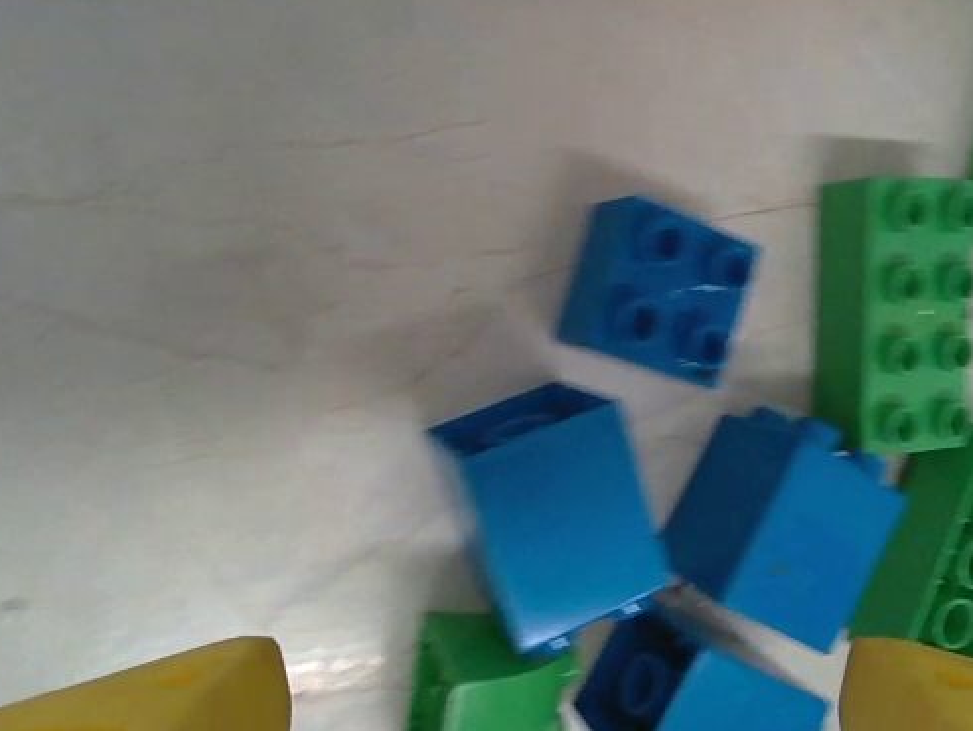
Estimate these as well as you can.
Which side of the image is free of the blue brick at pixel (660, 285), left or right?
Left
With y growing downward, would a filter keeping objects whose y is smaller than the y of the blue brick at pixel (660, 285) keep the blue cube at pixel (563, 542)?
No
